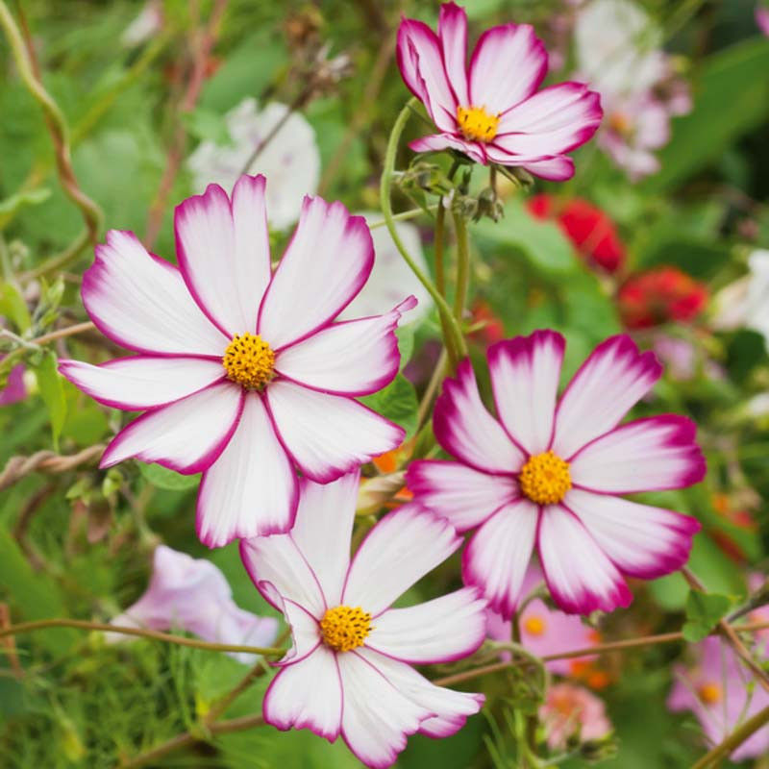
Input: Who's farther from the camera here, the white blurred flower located at (270, 161) or the flower disc floret located at (249, 360)?
Output: The white blurred flower
Input: Who's farther from the camera here, the point at (264, 76) or the white petal located at (141, 380)?
Output: The point at (264, 76)
Input: camera to the point at (333, 314) distance pls
Report lengths in mm.
Output: 311 mm
Input: How much is the distance from the flower disc floret located at (249, 360) to the pink flower located at (242, 355)? Report lengths in mm.
Output: 2 mm
Input: From the camera, how far is the green stem located at (387, 212)? Report lengths in mm.
Output: 322 mm
Input: Check: the pink flower located at (242, 355) nearer than 760 mm to camera?
Output: Yes
